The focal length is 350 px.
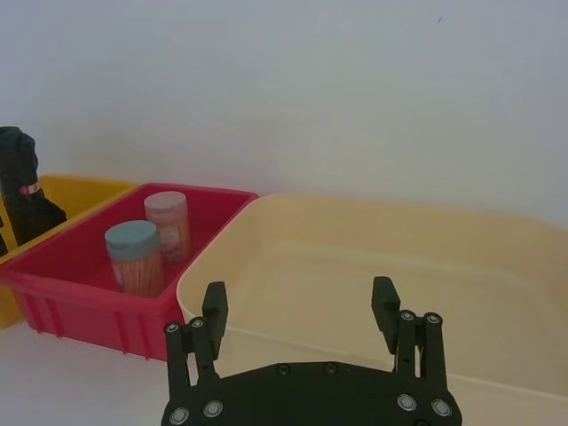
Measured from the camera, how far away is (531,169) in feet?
1.26

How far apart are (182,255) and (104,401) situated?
19.1 cm

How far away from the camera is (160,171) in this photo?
0.52 metres

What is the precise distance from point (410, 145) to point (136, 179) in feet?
1.31

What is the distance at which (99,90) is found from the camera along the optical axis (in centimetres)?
49.2

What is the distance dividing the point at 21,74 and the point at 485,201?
0.67 meters

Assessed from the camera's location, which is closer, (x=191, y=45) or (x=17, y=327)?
(x=17, y=327)

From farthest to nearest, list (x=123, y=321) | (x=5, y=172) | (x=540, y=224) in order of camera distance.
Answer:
(x=5, y=172), (x=540, y=224), (x=123, y=321)

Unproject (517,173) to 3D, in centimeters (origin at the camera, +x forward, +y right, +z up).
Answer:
(39.0, 26.2, 4.5)

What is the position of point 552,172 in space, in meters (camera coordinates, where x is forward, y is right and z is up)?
(0.380, 0.294, 0.045)

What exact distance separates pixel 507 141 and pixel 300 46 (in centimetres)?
25.3

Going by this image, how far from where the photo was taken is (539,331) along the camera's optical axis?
332mm

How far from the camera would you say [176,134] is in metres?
0.49

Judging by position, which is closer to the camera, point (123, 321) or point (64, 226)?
point (123, 321)

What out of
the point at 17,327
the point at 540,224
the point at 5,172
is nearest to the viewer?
the point at 17,327

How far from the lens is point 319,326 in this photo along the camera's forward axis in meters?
0.35

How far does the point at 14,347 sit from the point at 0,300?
49 mm

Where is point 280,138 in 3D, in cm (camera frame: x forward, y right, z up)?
(45.0, -0.7, 9.7)

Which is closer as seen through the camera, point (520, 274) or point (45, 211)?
point (520, 274)

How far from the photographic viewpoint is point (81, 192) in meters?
0.54

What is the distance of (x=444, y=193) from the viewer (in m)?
0.42

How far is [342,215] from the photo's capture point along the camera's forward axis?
0.45 m

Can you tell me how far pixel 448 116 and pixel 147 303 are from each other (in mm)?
358
